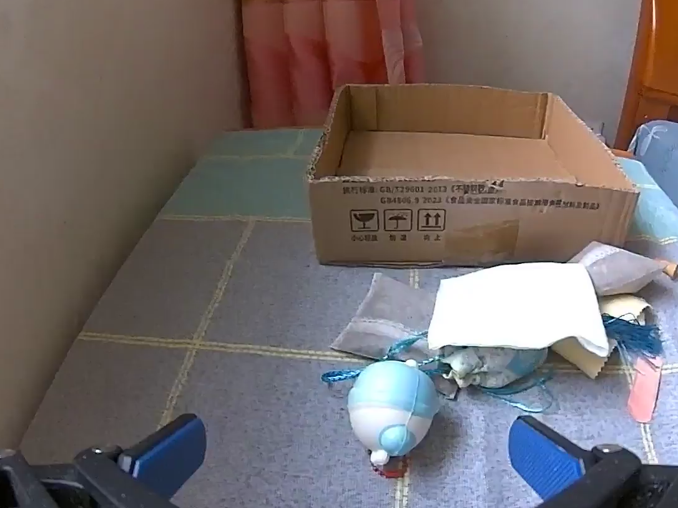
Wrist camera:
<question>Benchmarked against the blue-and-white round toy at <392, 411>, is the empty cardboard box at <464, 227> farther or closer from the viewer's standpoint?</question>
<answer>Farther</answer>
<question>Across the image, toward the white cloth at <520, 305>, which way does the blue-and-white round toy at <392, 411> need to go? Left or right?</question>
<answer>Right</answer>
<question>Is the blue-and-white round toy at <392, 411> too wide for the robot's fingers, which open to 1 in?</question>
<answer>Yes</answer>
